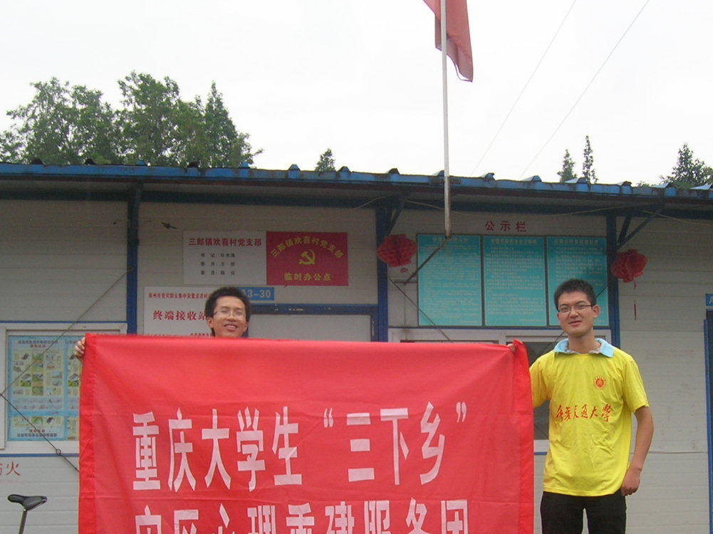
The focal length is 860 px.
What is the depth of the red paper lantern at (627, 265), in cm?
676.6
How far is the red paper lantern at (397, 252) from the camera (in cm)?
641.4
